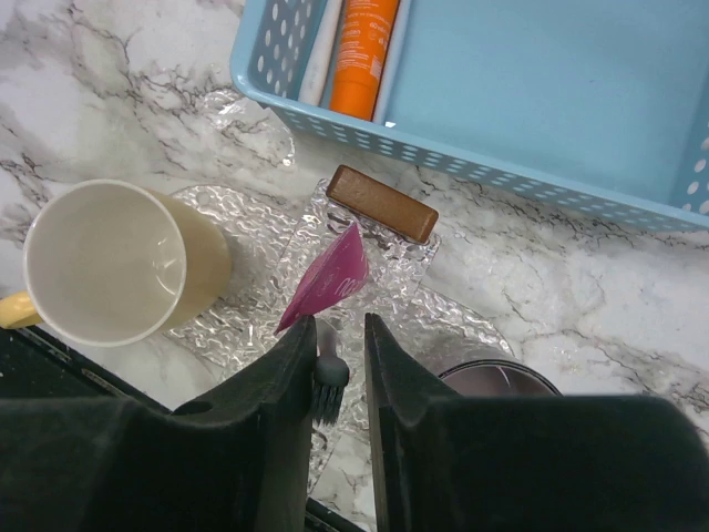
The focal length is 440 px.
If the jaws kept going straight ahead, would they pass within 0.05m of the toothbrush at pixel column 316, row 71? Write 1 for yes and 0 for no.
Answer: 1
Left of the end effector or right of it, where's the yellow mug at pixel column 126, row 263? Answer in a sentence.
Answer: The yellow mug at pixel column 126, row 263 lies to the gripper's left.
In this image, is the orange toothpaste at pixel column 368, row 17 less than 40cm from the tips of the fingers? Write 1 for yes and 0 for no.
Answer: 1
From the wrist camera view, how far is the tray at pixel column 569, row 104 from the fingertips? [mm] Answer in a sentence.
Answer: Measured at the fingertips, my distance to the tray at pixel column 569, row 104 is 250mm.
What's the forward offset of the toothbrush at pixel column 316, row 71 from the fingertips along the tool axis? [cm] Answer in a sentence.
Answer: The fingertips would draw level with the toothbrush at pixel column 316, row 71 after a forward move of 21.6cm.
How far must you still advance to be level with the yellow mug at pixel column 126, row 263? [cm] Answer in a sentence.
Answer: Depth-wise, along the approach, the yellow mug at pixel column 126, row 263 lies in front of the fingers by 10.2cm.
